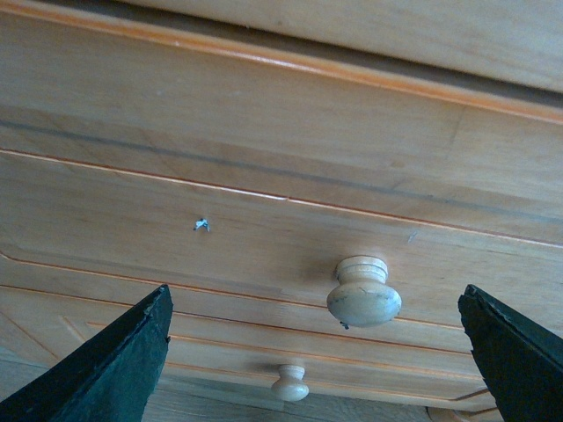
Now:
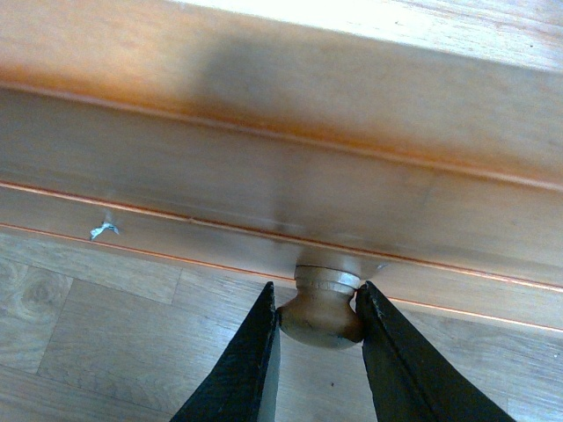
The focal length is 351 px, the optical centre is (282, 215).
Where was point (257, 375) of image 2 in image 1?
on the gripper
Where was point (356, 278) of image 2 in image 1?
moved
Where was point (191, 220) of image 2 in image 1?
moved
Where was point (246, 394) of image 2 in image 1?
on the gripper
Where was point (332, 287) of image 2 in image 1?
moved
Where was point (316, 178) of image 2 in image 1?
moved
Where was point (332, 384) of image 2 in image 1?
out of view
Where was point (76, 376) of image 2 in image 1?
out of view
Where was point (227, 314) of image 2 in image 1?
out of view
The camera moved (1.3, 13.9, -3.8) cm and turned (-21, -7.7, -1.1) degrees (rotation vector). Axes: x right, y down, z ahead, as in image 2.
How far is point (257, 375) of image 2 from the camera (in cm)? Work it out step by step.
Same point in image 1: it moves with the camera, so can't triangulate
Estimated depth ~ 6.8 cm
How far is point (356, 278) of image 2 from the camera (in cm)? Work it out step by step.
Same point in image 1: it moved, so can't triangulate
Estimated depth ~ 9.5 cm
